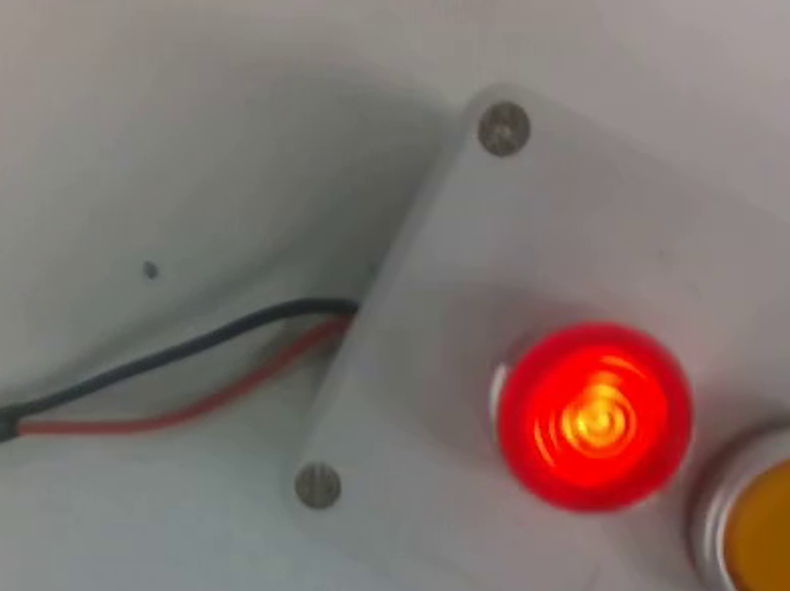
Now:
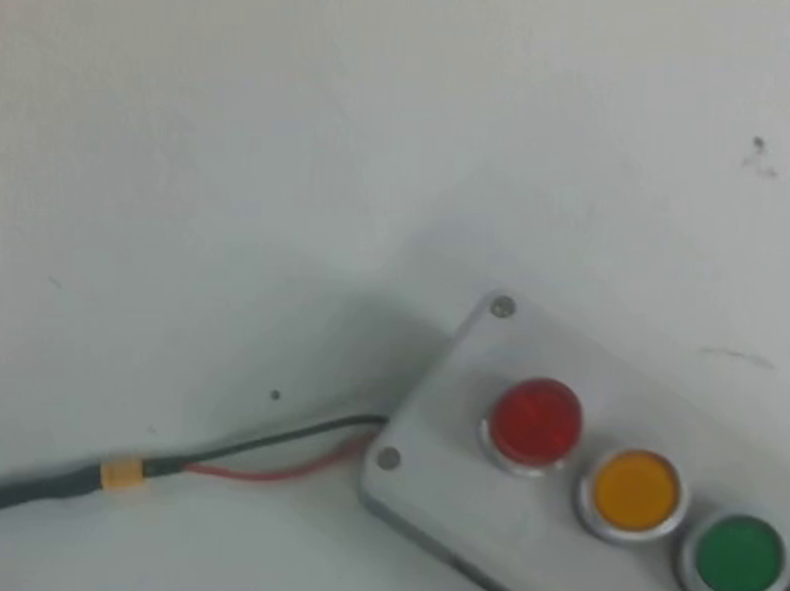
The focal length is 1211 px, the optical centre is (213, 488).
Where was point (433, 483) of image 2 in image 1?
[405, 525]
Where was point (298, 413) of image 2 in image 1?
[193, 300]
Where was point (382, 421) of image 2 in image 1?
[335, 301]
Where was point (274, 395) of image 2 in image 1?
[148, 271]
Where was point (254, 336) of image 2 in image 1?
[96, 171]
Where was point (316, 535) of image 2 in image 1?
[254, 503]
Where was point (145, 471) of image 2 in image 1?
out of view
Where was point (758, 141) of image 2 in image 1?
out of view
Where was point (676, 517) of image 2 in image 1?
out of view
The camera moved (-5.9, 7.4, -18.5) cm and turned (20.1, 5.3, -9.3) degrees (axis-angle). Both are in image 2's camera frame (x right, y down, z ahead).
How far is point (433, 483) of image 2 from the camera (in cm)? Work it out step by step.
In image 1: (405, 525)
Lens distortion: small
Without the rotation = (405, 525) rotated by (-20.1, -5.3, 9.3) degrees = (256, 994)
Shift in y = 994 − 483 = 511 px
Pixels from centre = 994 − 488 = 506 px
Depth = (focal length × move down − pixels from centre × move ahead) ÷ shift = (1211 × 7.4 − 506 × (-18.5)) ÷ 511 = (8961.4 − (-9361)) ÷ 511 = 18322.4 ÷ 511 = 35.9 cm
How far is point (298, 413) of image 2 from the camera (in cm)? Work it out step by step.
In image 1: (193, 300)
Lens distortion: small
Without the rotation = (193, 300) rotated by (-20.1, -5.3, 9.3) degrees = (75, 718)
Shift in y = 718 − 413 = 305 px
Pixels from centre = 718 − 488 = 230 px
Depth = (focal length × move down − pixels from centre × move ahead) ÷ shift = (1211 × 7.4 − 230 × (-18.5)) ÷ 305 = (8961.4 − (-4255)) ÷ 305 = 13216.4 ÷ 305 = 43.3 cm
